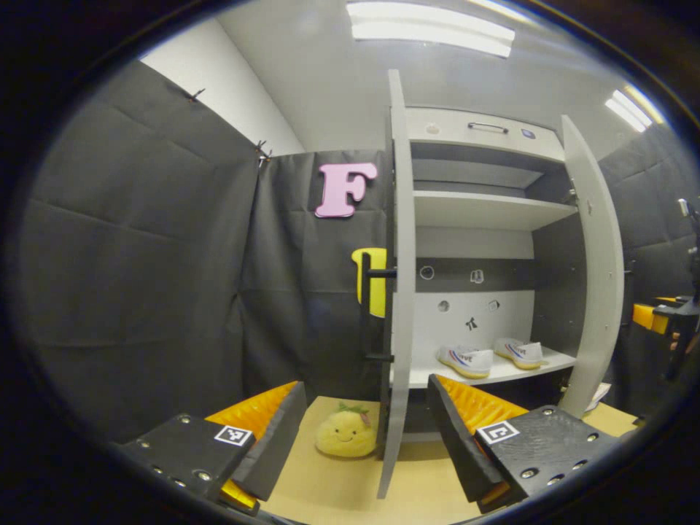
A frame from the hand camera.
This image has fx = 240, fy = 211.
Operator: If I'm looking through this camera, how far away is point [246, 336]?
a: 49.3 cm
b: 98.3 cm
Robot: b: 98.3 cm
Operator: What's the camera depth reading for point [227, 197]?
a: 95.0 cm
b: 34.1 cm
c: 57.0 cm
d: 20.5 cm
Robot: a: 95.0 cm
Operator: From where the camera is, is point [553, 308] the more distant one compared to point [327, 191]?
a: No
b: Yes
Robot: a: No
